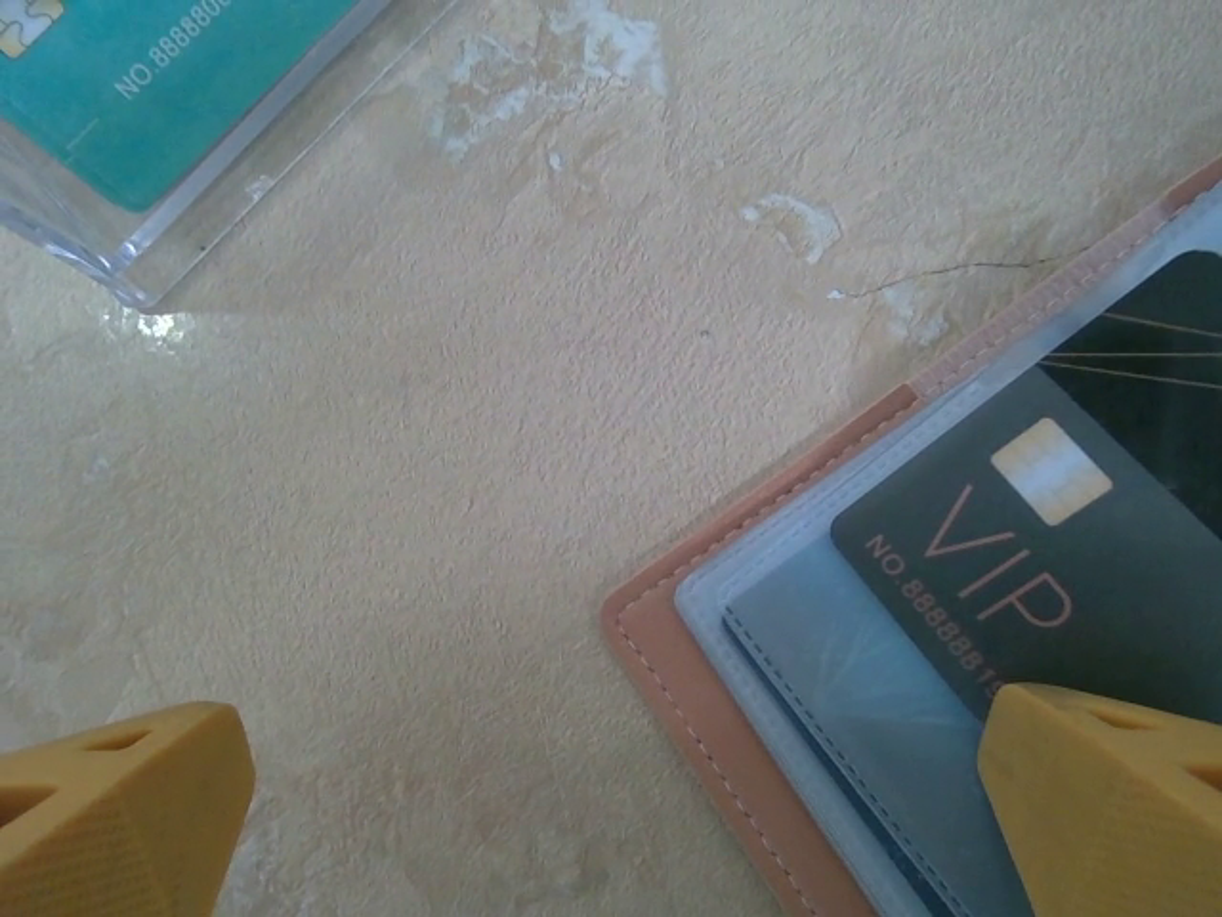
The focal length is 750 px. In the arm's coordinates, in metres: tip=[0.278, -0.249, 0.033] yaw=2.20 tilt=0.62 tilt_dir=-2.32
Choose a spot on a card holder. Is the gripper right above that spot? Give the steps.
Card holder: at (791, 791)
Where the gripper would land: (625, 699)
Gap right in the picture ≈ 0.024 m
Gap up in the picture ≈ -0.011 m
Picture right, in the arm's axes = (cos(yaw), sin(yaw)) = (cos(2.20), sin(2.20)) = (-0.589, 0.808)
Picture up, in the arm's axes = (-sin(yaw), cos(yaw)) = (-0.808, -0.589)
Move = gap right × picture right + gap up × picture up = 0.024 × (-0.589, 0.808) + (-0.011) × (-0.808, -0.589) = (-0.005, 0.026) m
New position = tip + move = (0.278, -0.249) + (-0.005, 0.026) = (0.273, -0.223) m
Distance to move = √((-0.005)² + 0.026²) = 0.026 m
Lined up (within 0.02 m)? 0.026 ≥ 0.02, so no
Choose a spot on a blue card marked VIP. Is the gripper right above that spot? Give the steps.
Blue card marked VIP: at (125, 86)
Where the gripper would land: (625, 699)
Gap right in the picture ≈ -0.075 m
Gap up in the picture ≈ 0.092 m
Picture right, in the arm's axes = (cos(yaw), sin(yaw)) = (cos(2.20), sin(2.20)) = (-0.589, 0.808)
Picture up, in the arm's axes = (-sin(yaw), cos(yaw)) = (-0.808, -0.589)
Move = gap right × picture right + gap up × picture up = -0.075 × (-0.589, 0.808) + 0.092 × (-0.808, -0.589) = (-0.030, -0.115) m
New position = tip + move = (0.278, -0.249) + (-0.030, -0.115) = (0.248, -0.364) m
Distance to move = √((-0.030)² + (-0.115)²) = 0.119 m
Lined up (within 0.02 m)? 0.119 ≥ 0.02, so no
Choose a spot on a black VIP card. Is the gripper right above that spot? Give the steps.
Black VIP card: at (1045, 545)
Where the gripper would land: (625, 699)
Gap right in the picture ≈ 0.054 m
Gap up in the picture ≈ 0.023 m
Picture right, in the arm's axes = (cos(yaw), sin(yaw)) = (cos(2.20), sin(2.20)) = (-0.589, 0.808)
Picture up, in the arm's axes = (-sin(yaw), cos(yaw)) = (-0.808, -0.589)
Move = gap right × picture right + gap up × picture up = 0.054 × (-0.589, 0.808) + 0.023 × (-0.808, -0.589) = (-0.050, 0.030) m
New position = tip + move = (0.278, -0.249) + (-0.050, 0.030) = (0.228, -0.219) m
Distance to move = √((-0.050)² + 0.030²) = 0.058 m
Lined up (within 0.02 m)? 0.058 ≥ 0.02, so no
